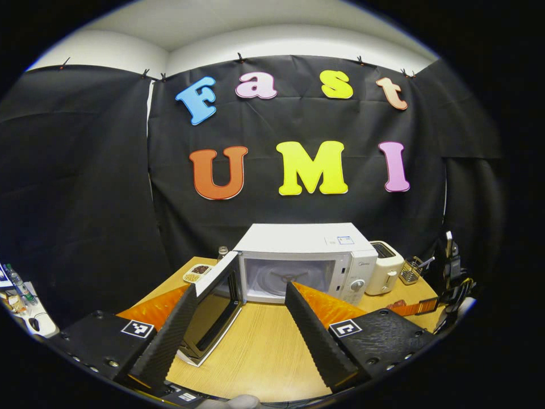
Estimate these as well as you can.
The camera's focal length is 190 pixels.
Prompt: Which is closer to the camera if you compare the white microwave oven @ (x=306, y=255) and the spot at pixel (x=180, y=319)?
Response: the spot at pixel (x=180, y=319)

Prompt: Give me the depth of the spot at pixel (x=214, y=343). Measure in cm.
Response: 31.5 cm

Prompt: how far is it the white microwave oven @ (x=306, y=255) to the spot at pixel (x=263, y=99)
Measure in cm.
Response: 88.1 cm

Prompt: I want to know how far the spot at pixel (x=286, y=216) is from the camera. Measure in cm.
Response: 90.7 cm

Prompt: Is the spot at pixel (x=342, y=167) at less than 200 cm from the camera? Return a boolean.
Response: true

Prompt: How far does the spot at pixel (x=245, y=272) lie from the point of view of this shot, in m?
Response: 0.494 m

